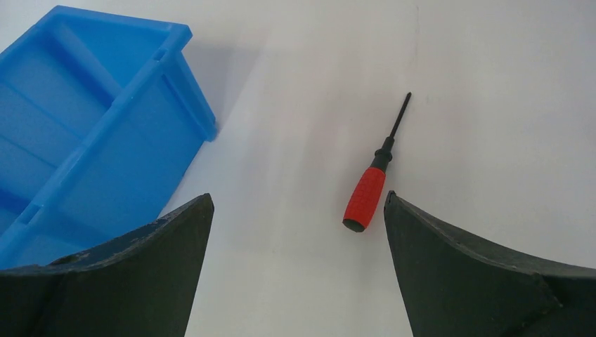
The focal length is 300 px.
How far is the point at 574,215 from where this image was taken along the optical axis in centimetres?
24.2

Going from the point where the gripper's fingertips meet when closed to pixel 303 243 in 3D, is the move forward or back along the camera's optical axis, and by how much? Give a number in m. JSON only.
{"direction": "forward", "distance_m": 0.107}

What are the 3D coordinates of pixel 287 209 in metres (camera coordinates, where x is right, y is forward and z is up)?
(-0.012, 0.274, -0.037)

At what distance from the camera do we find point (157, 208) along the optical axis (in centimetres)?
28.0

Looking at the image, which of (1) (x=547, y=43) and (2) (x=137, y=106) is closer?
(2) (x=137, y=106)

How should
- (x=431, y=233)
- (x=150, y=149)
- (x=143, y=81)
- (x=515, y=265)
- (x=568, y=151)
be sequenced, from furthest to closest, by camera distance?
(x=568, y=151) > (x=150, y=149) > (x=143, y=81) > (x=431, y=233) > (x=515, y=265)

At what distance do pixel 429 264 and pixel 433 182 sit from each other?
0.190m

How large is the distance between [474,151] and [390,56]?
14.9 centimetres

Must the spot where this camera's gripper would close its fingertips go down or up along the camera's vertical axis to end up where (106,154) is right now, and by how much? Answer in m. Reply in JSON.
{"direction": "up", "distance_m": 0.027}

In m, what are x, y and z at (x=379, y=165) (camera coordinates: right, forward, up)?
(0.070, 0.268, 0.003)

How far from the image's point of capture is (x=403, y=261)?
0.398 ft

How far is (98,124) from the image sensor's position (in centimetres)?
20.2

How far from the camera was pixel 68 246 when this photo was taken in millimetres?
200

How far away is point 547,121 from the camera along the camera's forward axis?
28.8 centimetres

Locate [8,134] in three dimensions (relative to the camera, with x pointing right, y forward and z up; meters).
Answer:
(-0.259, 0.266, 0.030)

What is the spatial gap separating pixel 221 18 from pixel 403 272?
0.432 metres

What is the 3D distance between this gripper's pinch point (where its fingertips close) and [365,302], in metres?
0.126

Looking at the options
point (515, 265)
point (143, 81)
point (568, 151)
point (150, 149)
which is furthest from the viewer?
point (568, 151)

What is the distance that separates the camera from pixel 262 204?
0.279m

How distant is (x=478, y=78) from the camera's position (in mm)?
323

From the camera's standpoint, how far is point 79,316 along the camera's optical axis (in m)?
0.061

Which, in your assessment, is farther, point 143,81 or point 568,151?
point 568,151

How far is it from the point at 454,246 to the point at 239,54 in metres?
0.368

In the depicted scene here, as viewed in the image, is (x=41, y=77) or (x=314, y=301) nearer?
(x=314, y=301)

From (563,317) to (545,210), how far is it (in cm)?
24.9

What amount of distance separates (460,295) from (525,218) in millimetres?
219

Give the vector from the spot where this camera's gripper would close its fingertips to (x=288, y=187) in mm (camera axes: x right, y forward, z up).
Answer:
(-10, 136, 0)
